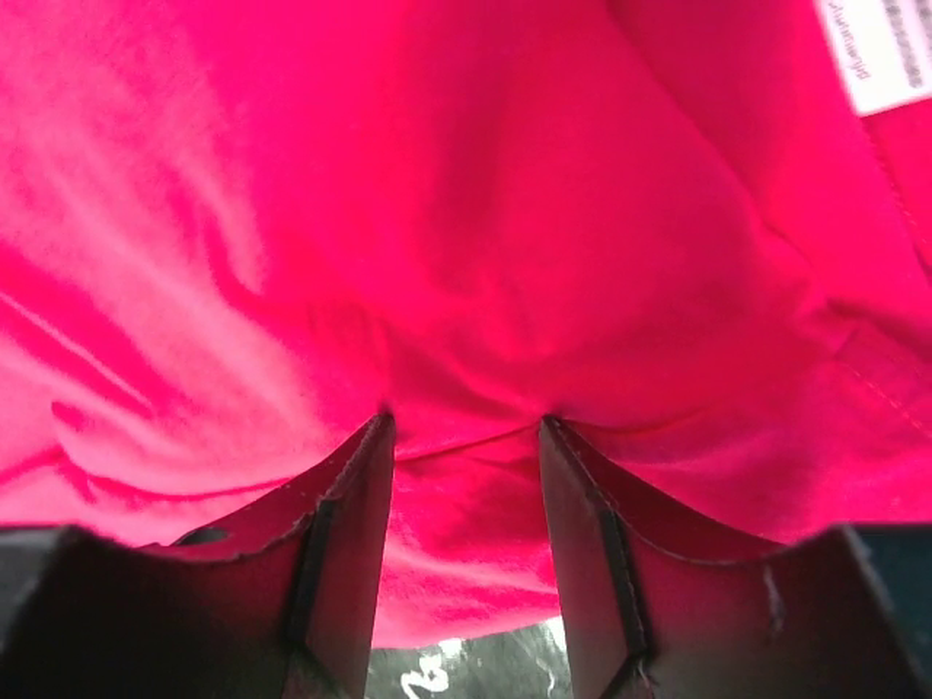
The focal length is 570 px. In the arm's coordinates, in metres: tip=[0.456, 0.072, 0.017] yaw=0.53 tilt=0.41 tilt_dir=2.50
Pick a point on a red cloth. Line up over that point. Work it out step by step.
Red cloth: at (619, 217)
Spot straight below the gripper: (465, 429)
Gap right in the picture: about 0.033 m
Gap up in the picture: about 0.057 m
Picture right, in the arm's axes = (cos(yaw), sin(yaw)) = (cos(0.53), sin(0.53)) = (0.863, 0.506)
Picture up, in the arm's axes = (-sin(yaw), cos(yaw)) = (-0.506, 0.863)
Move = gap right * picture right + gap up * picture up = 0.033 * (0.863, 0.506) + 0.057 * (-0.506, 0.863) = (0.000, 0.066) m
Target = tip + move = (0.456, 0.072) + (0.000, 0.066) = (0.456, 0.138) m
Distance to move = sqrt(0.000^2 + 0.066^2) = 0.066 m
Lined up before the move (within 0.02 m)? 0.066 >= 0.02, so no
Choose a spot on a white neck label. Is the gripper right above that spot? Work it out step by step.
White neck label: at (878, 37)
Spot straight below the gripper: (465, 429)
Gap right in the picture: about 0.070 m
Gap up in the picture: about 0.089 m
Picture right, in the arm's axes = (cos(yaw), sin(yaw)) = (cos(0.53), sin(0.53)) = (0.863, 0.506)
Picture up, in the arm's axes = (-sin(yaw), cos(yaw)) = (-0.506, 0.863)
Move = gap right * picture right + gap up * picture up = 0.070 * (0.863, 0.506) + 0.089 * (-0.506, 0.863) = (0.015, 0.112) m
Target = tip + move = (0.456, 0.072) + (0.015, 0.112) = (0.471, 0.184) m
Distance to move = sqrt(0.015^2 + 0.112^2) = 0.113 m
Lined up (within 0.02 m)? 0.113 >= 0.02, so no
